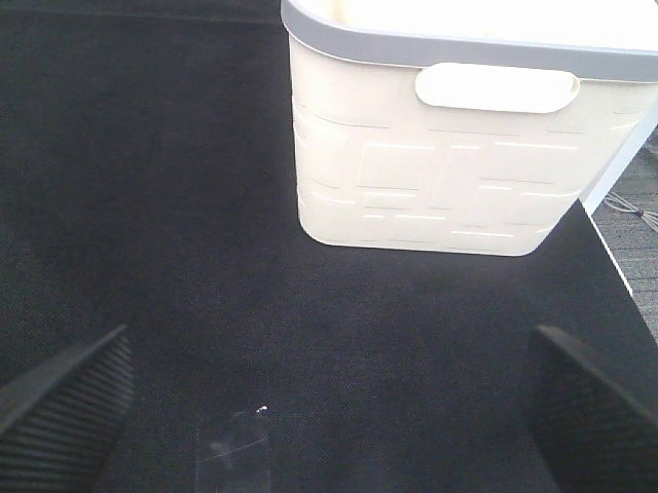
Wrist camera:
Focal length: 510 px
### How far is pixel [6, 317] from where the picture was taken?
35.8 cm.

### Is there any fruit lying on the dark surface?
No, there is no fruit to be seen on the dark surface.

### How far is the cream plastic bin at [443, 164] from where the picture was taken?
34.3 cm.

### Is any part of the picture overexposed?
Yes, the area at the top right is so bright that it looks washed out.

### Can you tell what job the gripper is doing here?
It isn't clear, but the gripper may be about to pick up the small clear item on the dark surface, perhaps to put it in the bin.

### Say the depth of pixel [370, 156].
34.0 cm.

